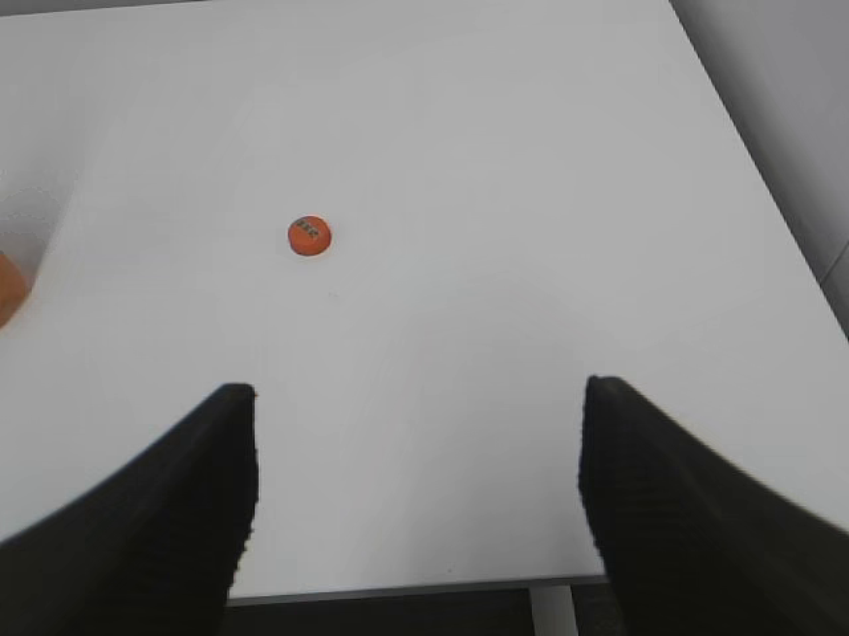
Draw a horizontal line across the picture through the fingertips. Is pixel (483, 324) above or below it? Above.
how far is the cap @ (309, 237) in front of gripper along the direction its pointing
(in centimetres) Approximately 33.9 centimetres.
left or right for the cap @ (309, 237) Left.
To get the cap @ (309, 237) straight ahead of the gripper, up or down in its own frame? Down.
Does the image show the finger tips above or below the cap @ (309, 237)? Below.
